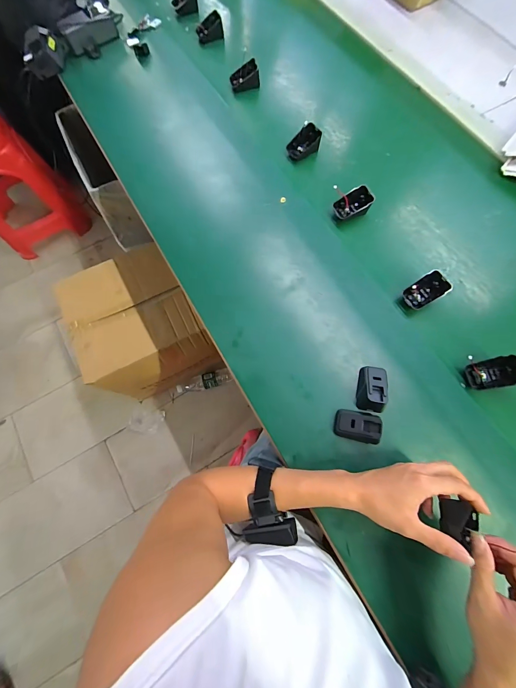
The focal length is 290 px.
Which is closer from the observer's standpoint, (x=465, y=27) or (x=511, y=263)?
(x=511, y=263)

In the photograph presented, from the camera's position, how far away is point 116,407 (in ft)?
3.916

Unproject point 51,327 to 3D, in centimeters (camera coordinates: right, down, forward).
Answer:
(-94.2, -7.7, 131.3)

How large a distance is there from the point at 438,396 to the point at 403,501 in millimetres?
199

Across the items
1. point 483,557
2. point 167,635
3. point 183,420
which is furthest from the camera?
point 183,420

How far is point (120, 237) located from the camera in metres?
0.961

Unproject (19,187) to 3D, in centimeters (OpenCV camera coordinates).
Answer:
(-126.4, -82.6, 152.2)

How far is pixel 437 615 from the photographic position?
1.241 ft

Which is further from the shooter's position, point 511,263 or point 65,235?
point 65,235

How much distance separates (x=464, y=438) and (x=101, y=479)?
123.2cm

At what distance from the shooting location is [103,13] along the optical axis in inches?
29.08

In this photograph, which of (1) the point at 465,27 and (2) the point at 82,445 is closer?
(1) the point at 465,27

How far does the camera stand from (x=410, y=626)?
1.218 feet

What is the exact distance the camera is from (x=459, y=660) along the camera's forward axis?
0.353 metres

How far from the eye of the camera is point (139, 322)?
898 millimetres

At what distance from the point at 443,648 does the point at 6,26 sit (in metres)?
1.571

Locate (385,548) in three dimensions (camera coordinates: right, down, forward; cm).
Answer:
(17.4, 27.9, 39.3)

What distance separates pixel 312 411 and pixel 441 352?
9.25 inches

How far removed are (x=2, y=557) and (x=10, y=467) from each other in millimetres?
310

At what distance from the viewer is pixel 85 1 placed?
752 millimetres

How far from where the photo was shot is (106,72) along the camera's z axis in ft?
2.429

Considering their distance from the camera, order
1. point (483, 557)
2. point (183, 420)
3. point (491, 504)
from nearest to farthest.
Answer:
1. point (483, 557)
2. point (491, 504)
3. point (183, 420)

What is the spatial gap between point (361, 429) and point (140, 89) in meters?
0.934
